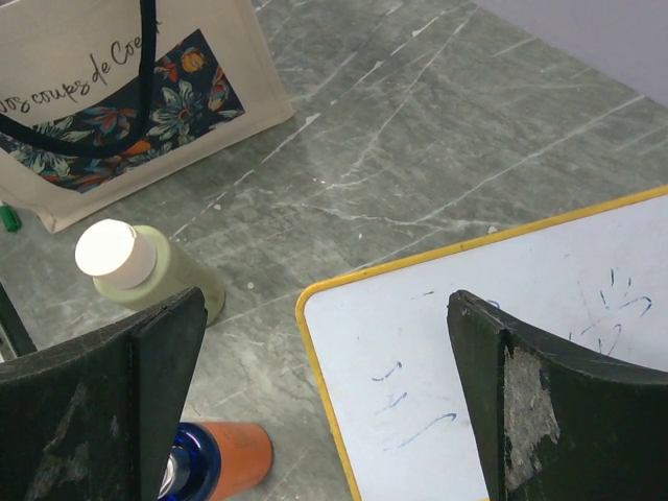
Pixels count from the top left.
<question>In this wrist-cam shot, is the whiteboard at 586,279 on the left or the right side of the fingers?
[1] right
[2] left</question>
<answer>[1]</answer>
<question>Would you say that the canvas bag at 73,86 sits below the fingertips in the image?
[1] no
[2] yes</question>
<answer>[1]</answer>
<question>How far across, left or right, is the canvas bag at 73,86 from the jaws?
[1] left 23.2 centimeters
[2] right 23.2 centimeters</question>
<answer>[1]</answer>
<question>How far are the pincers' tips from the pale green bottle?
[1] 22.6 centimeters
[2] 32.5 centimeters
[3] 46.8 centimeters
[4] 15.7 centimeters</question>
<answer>[1]</answer>
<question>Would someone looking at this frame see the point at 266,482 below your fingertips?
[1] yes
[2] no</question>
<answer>[1]</answer>
